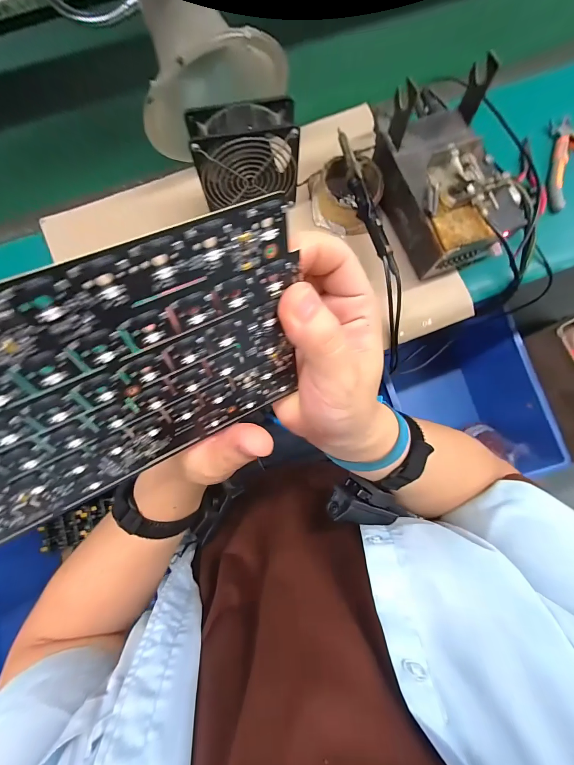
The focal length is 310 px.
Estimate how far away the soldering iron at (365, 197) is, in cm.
39.0
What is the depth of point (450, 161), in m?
0.339
